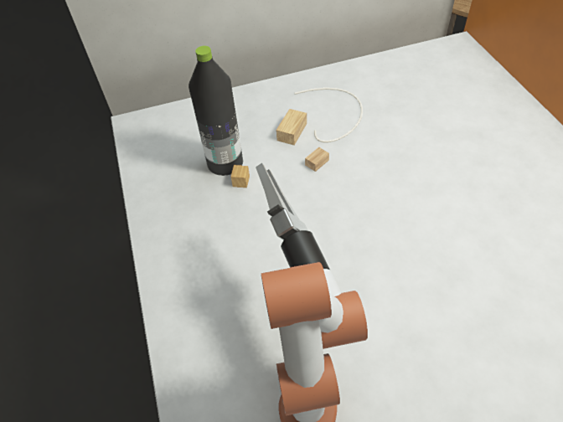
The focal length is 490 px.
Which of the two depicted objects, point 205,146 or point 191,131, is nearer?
point 205,146

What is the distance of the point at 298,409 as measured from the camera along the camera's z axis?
688 mm

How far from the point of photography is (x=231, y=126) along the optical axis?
106.9cm

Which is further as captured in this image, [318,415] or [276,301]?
[318,415]

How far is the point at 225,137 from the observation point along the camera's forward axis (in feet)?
3.540

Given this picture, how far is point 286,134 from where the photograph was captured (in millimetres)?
1202

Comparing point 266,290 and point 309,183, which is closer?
point 266,290

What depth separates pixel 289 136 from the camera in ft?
3.949

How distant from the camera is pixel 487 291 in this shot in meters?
0.948

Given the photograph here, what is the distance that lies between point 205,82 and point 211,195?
0.270 metres

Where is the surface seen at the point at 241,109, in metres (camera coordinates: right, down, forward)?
(-0.106, -0.271, 1.314)

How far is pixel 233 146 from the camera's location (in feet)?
3.645

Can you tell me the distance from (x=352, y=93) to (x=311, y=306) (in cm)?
85.0

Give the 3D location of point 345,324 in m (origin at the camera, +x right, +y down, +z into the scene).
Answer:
(0.088, 0.156, 0.681)

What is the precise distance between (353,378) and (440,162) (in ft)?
1.859

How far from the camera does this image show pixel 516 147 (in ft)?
3.869

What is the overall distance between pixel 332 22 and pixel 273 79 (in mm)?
261

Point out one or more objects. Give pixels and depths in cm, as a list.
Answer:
- block (240, 176): 111.6 cm
